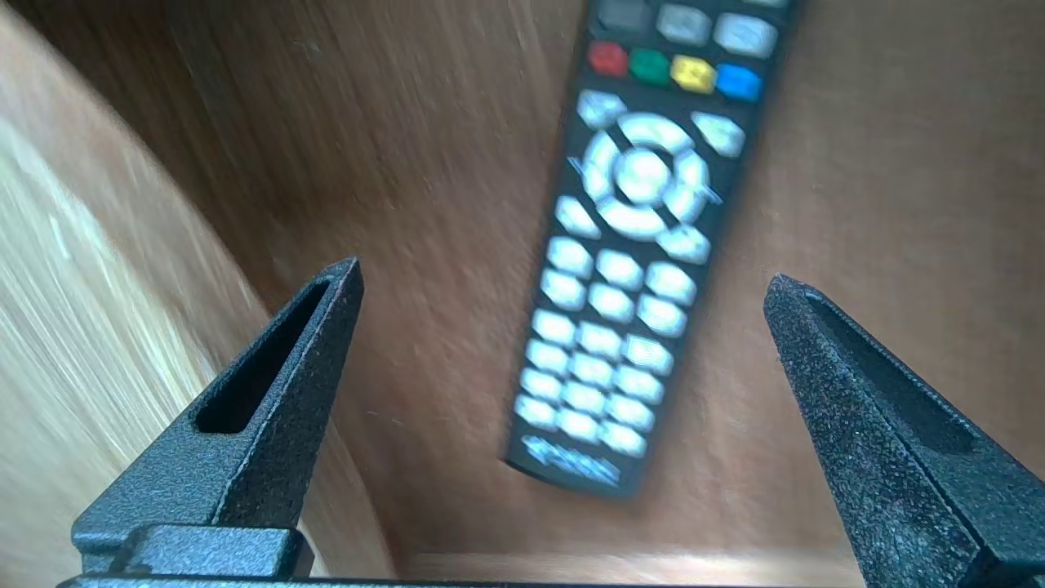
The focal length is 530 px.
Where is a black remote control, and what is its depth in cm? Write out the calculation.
Pixel: (629, 269)
Endpoints: (555, 203), (710, 253)
Span in the image = sqrt((710 - 555)**2 + (253 - 203)**2) = 163 px
Real span ~ 4.5 cm
Depth = focal length * real span / span in the image = 530 * 4.5 / 163 = 14.6 cm
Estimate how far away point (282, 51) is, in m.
0.168
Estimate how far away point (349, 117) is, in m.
0.172
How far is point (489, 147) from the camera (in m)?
0.166
